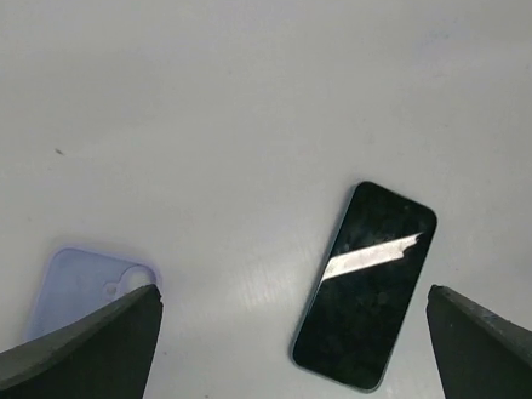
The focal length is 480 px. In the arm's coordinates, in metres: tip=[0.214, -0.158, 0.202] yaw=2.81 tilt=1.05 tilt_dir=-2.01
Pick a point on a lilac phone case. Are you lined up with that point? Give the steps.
Lilac phone case: pixel (84, 281)
Spot straight below the gripper: (239, 311)
Gap right in the image ≈ -0.104 m
Gap up in the image ≈ 0.020 m
Image right, in the arm's axes = (cos(yaw), sin(yaw)) = (cos(2.81), sin(2.81)) = (-0.946, 0.326)
Image up, in the arm's axes = (-sin(yaw), cos(yaw)) = (-0.326, -0.946)
Move = gap right × image right + gap up × image up = -0.104 × (-0.946, 0.326) + 0.020 × (-0.326, -0.946) = (0.092, -0.053) m
Goal = tip + move = (0.214, -0.158) + (0.092, -0.053) = (0.306, -0.211) m
Distance to move = √(0.092² + (-0.053)²) = 0.106 m
Lined up (within 0.02 m)? 0.106 ≥ 0.02, so no
